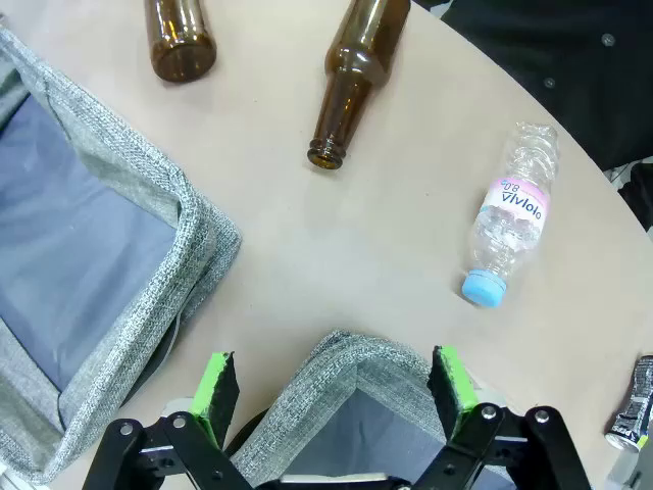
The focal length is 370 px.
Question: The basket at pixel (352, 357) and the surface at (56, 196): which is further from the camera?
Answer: the surface at (56, 196)

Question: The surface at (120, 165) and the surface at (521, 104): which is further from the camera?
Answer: the surface at (521, 104)

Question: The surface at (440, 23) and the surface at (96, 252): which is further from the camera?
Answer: the surface at (440, 23)

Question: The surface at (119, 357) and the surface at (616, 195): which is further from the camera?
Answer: the surface at (616, 195)

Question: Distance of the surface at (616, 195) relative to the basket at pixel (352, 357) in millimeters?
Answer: about 391 millimeters

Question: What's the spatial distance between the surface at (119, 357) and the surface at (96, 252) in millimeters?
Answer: about 132 millimeters

